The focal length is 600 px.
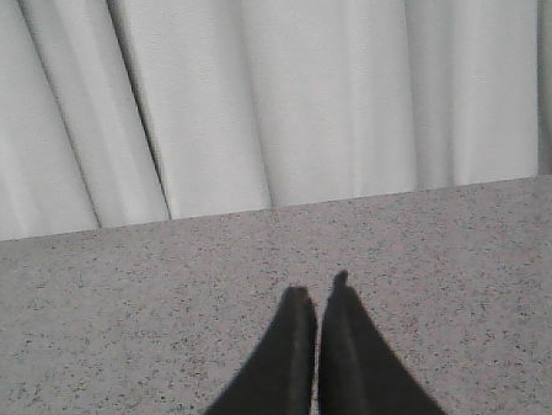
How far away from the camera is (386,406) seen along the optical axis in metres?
0.07

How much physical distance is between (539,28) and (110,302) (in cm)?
48.3

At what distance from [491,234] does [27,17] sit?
46.8 centimetres

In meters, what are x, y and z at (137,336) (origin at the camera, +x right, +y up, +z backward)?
(-0.109, -0.101, -0.503)

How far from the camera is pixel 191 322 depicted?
509mm

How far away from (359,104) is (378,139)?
45 millimetres

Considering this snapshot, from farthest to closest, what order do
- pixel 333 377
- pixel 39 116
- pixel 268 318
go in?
pixel 39 116 > pixel 268 318 > pixel 333 377

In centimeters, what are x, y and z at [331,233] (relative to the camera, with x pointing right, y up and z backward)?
(5.4, -2.5, -59.1)

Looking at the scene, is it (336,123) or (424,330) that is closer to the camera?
(424,330)

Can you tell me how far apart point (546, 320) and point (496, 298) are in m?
0.04

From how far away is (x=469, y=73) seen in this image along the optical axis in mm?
576

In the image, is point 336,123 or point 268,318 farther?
point 336,123

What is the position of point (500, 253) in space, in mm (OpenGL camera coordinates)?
(201, -41, -534)

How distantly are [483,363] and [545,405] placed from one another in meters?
0.05

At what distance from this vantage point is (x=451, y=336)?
0.46m

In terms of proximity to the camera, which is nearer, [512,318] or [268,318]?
[512,318]

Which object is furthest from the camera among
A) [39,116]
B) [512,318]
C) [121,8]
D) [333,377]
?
[39,116]

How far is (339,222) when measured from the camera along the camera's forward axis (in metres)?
0.61

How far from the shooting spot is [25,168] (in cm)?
60.9

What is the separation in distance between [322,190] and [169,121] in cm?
18.3

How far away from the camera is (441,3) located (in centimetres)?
56.1

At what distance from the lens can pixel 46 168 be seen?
0.61m

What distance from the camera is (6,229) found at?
652 millimetres
